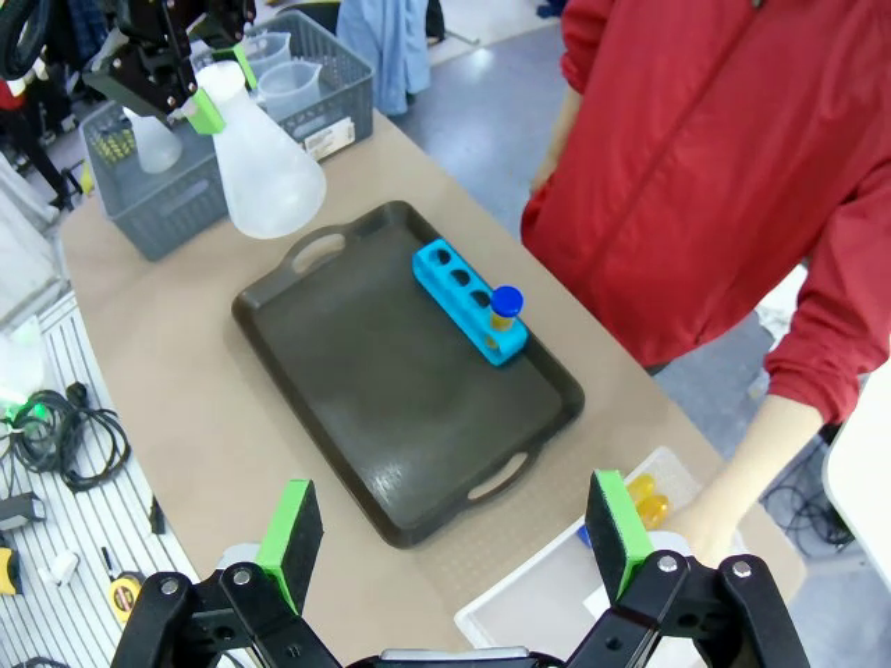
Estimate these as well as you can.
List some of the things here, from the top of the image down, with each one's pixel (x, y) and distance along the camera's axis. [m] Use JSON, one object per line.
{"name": "light blue cloth", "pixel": [390, 35], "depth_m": 1.571}
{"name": "clear plastic beaker", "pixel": [263, 52], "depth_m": 0.769}
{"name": "clear plastic beaker", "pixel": [284, 89], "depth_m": 0.734}
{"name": "gray plastic basket", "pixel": [160, 213], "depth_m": 0.616}
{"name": "blue tube rack", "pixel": [461, 292], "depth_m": 0.594}
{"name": "yellow vial", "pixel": [500, 323], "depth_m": 0.564}
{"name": "dark brown tray", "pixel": [422, 430], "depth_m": 0.583}
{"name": "black cable", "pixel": [45, 436], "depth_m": 0.677}
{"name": "yellow vial", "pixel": [642, 487], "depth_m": 0.527}
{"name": "yellow vial", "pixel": [653, 511], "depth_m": 0.522}
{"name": "black cable", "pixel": [813, 512], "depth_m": 1.383}
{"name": "yellow tape measure", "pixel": [123, 593], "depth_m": 0.564}
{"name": "white tray", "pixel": [550, 603], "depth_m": 0.507}

